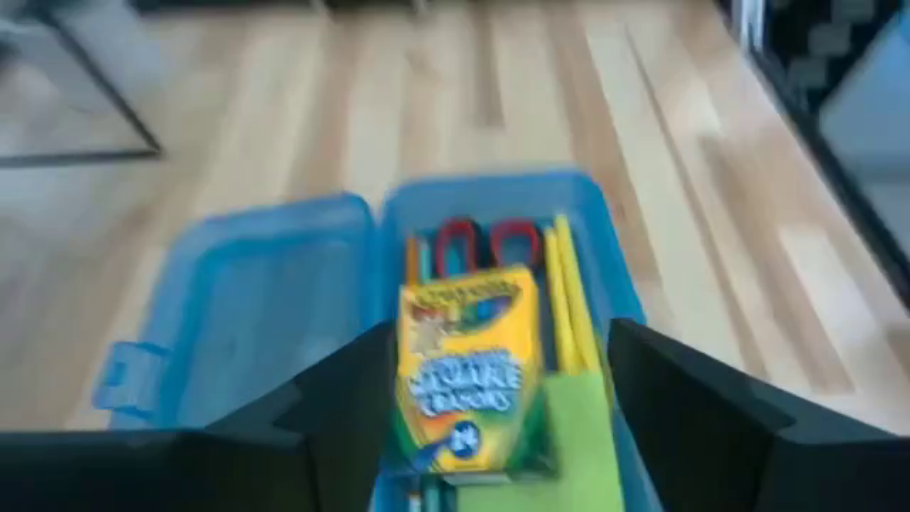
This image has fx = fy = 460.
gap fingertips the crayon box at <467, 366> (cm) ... 11
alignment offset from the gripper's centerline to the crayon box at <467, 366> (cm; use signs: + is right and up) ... [-1, -6]
